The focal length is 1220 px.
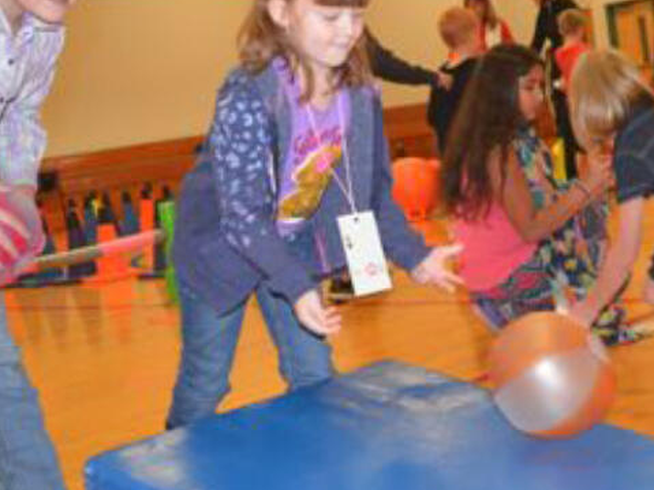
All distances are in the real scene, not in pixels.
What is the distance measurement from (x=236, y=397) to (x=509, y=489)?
2280mm

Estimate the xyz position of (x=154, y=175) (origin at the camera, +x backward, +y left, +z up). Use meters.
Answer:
(-14.68, 1.99, 0.82)

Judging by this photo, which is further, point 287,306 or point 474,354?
point 474,354

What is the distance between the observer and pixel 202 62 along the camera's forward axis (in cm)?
1591

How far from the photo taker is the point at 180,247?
2.51 metres

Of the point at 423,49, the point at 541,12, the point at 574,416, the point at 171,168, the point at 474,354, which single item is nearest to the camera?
the point at 574,416

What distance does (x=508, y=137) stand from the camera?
3.87 meters

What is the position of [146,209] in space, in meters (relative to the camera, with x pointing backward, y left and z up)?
(-10.48, 1.49, 0.30)

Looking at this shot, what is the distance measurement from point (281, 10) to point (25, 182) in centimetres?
64

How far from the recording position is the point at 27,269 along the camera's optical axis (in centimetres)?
231

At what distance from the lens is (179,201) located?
2559 millimetres

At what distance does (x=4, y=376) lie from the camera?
247cm

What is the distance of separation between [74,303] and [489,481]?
6234 mm

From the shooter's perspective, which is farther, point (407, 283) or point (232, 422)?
point (407, 283)

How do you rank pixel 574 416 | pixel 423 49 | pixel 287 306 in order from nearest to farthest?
1. pixel 574 416
2. pixel 287 306
3. pixel 423 49

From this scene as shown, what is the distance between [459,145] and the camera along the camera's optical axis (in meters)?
3.95

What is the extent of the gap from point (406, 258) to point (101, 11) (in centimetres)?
1313

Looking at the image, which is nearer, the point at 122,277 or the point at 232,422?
the point at 232,422

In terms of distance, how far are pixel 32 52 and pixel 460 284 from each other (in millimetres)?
1000

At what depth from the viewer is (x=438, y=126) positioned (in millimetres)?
6434

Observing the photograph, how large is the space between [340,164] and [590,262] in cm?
197

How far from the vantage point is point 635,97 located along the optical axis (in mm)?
3226

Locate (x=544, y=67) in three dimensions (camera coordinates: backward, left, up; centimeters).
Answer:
(-410, -74, 60)
